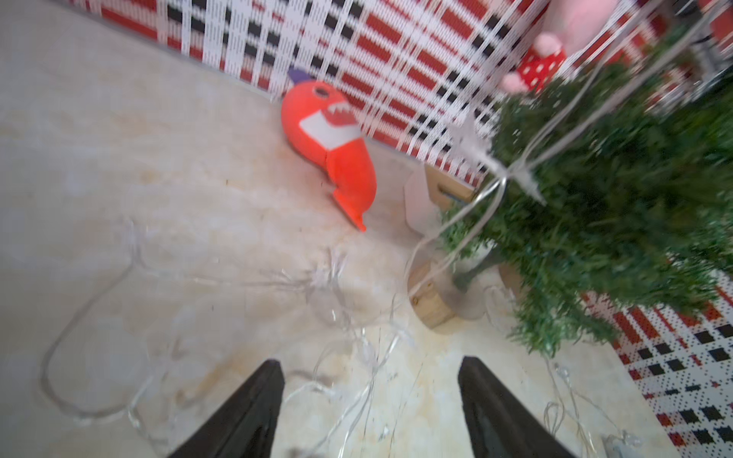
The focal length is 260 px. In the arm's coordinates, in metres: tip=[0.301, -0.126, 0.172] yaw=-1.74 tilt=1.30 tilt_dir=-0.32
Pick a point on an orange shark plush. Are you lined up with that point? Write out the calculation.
Orange shark plush: pixel (322, 129)
Where the gripper would land if it went straight down: (266, 440)
Offset right in the picture ≈ -0.032 m, ignoring height (the point only appears right of the landing spot because of the viewpoint)
Offset up in the picture ≈ 0.299 m
Picture right, in the arm's axes = (cos(yaw), sin(yaw)) = (cos(-1.74), sin(-1.74)) = (-0.168, -0.986)
Picture up, in the arm's axes = (-sin(yaw), cos(yaw)) = (0.986, -0.168)
Move = offset right × picture right + offset up × picture up = -0.032 × (-0.168, -0.986) + 0.299 × (0.986, -0.168) = (0.300, -0.019) m
New position = tip + move = (0.301, -0.126) + (0.300, -0.019) = (0.601, -0.145) m
Distance to move = √(0.300² + (-0.019)²) = 0.301 m
Lined up (within 0.02 m)? 0.301 ≥ 0.02, so no
